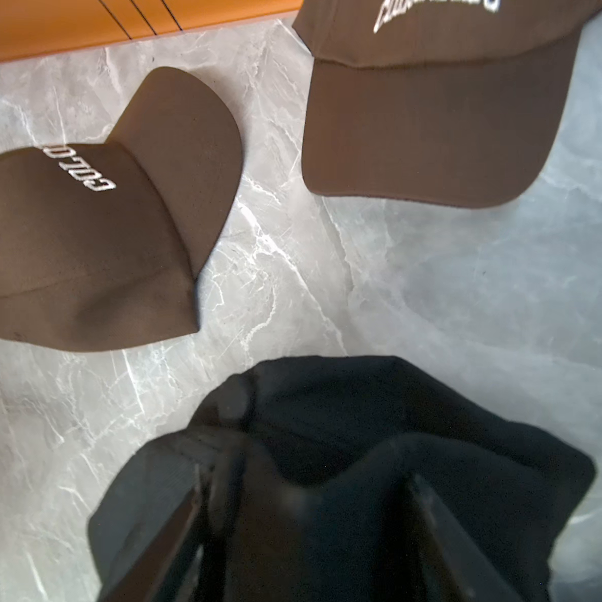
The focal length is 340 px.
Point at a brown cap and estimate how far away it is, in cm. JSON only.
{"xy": [441, 81], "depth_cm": 19.0}
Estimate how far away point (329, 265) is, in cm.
21.9
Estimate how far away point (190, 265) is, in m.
0.24
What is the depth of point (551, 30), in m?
0.19
